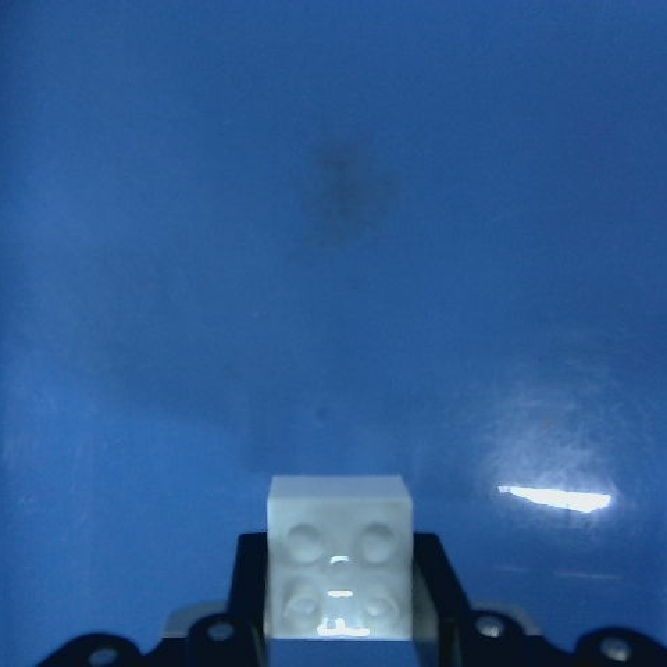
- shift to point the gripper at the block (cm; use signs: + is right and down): -0.2, -1.8
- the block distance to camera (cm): 13.8
